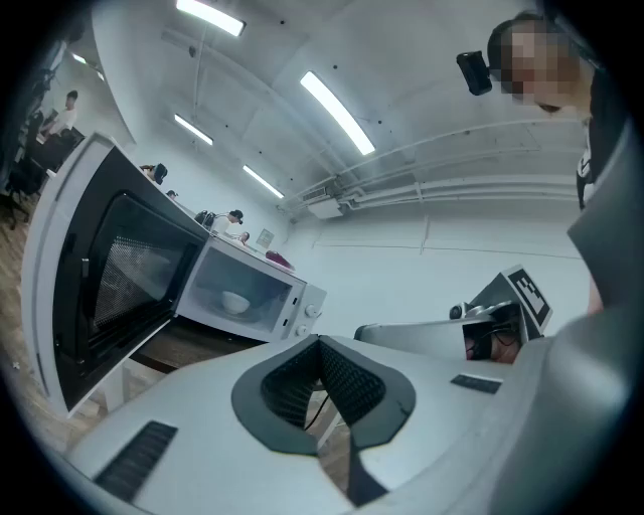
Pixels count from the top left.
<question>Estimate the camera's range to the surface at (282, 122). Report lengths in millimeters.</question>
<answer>Estimated at 2121 millimeters.</answer>
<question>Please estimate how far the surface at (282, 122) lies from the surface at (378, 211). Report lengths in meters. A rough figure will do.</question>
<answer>Around 2.49 meters, point to point.</answer>
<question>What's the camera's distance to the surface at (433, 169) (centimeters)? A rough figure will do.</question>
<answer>Looks like 199 centimeters.</answer>
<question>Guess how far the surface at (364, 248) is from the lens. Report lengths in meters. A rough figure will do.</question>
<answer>About 2.66 meters from the camera.</answer>
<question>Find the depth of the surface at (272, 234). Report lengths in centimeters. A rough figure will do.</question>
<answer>It's 472 centimeters away.</answer>
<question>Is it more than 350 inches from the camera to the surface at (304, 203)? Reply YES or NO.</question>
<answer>NO</answer>
